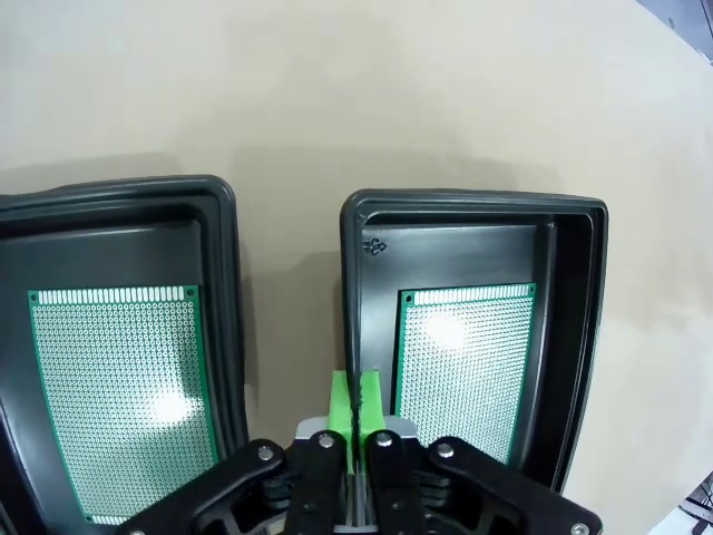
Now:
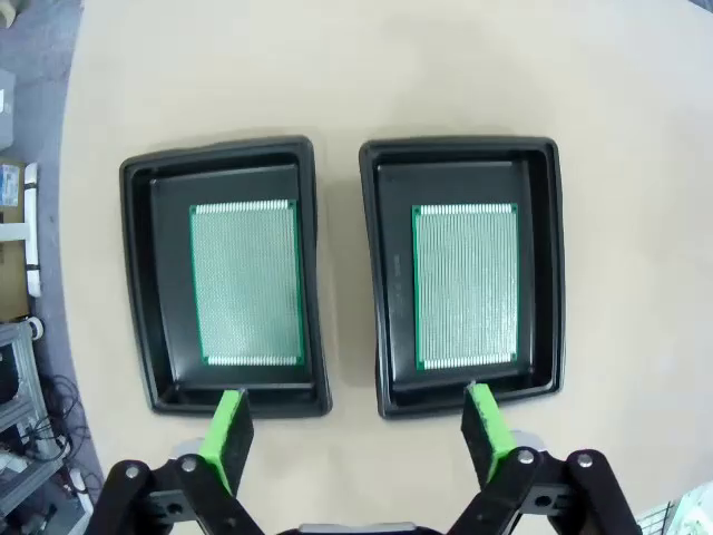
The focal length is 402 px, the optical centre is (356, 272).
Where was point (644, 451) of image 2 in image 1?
[617, 521]
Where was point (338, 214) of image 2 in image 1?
[274, 309]
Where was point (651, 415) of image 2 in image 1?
[628, 488]
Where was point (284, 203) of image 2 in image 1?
[178, 291]
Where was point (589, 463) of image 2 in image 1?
on the gripper
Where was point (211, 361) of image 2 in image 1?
[97, 520]
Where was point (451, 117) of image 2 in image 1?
[459, 151]
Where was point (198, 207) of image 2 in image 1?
[43, 294]
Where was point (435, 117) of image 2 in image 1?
[435, 149]
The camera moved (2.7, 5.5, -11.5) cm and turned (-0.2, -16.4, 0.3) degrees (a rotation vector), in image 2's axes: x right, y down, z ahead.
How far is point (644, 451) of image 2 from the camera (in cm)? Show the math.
Match in image 1: (617, 521)
Lens distortion: too large to triangulate
Depth by eye ≈ 30.9 cm
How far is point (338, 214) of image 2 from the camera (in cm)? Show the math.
Match in image 1: (274, 309)
Lens distortion: small
Corrected for the turn = (274, 309) rotated by (0.2, 16.4, -0.3) degrees = (390, 307)
Disparity in y = 307 − 214 = 93 px
Pixels from centre = 307 − 272 = 35 px
Depth = (focal length × move down − pixels from centre × move ahead) / disparity = (402 × 5.5 − 35 × (-11.5)) / 93 = (2211 − (-402.5)) / 93 = 2613.5 / 93 = 28.1 cm
